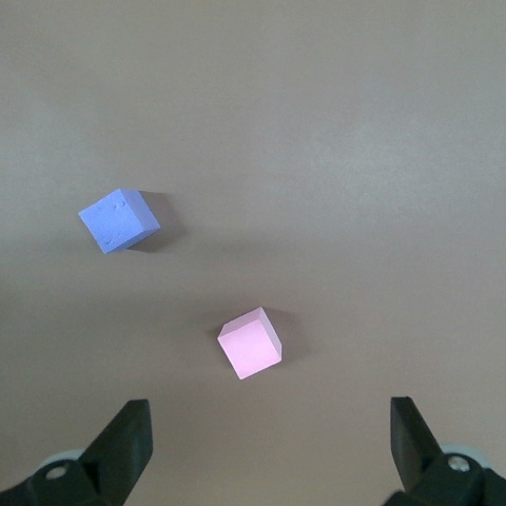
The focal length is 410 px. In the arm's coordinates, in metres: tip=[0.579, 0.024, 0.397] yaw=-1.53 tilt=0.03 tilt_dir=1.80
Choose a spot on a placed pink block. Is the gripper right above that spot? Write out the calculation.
Placed pink block: at (250, 343)
Where the gripper would land: (296, 263)
Gap right in the picture ≈ -0.058 m
Gap up in the picture ≈ -0.092 m
Picture right, in the arm's axes = (cos(yaw), sin(yaw)) = (cos(-1.53), sin(-1.53)) = (0.041, -0.999)
Picture up, in the arm's axes = (-sin(yaw), cos(yaw)) = (0.999, 0.041)
Move = gap right × picture right + gap up × picture up = -0.058 × (0.041, -0.999) + (-0.092) × (0.999, 0.041) = (-0.094, 0.054) m
New position = tip + move = (0.579, 0.024) + (-0.094, 0.054) = (0.485, 0.078) m
Length of the move = √((-0.094)² + 0.054²) = 0.108 m
Lined up (within 0.02 m)? 0.108 ≥ 0.02, so no
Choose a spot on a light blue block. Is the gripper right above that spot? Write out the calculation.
Light blue block: at (119, 220)
Where the gripper would land: (296, 263)
Gap right in the picture ≈ -0.211 m
Gap up in the picture ≈ 0.064 m
Picture right, in the arm's axes = (cos(yaw), sin(yaw)) = (cos(-1.53), sin(-1.53)) = (0.041, -0.999)
Picture up, in the arm's axes = (-sin(yaw), cos(yaw)) = (0.999, 0.041)
Move = gap right × picture right + gap up × picture up = -0.211 × (0.041, -0.999) + 0.064 × (0.999, 0.041) = (0.055, 0.213) m
New position = tip + move = (0.579, 0.024) + (0.055, 0.213) = (0.634, 0.237) m
Length of the move = √(0.055² + 0.213²) = 0.220 m
Lined up (within 0.02 m)? 0.220 ≥ 0.02, so no
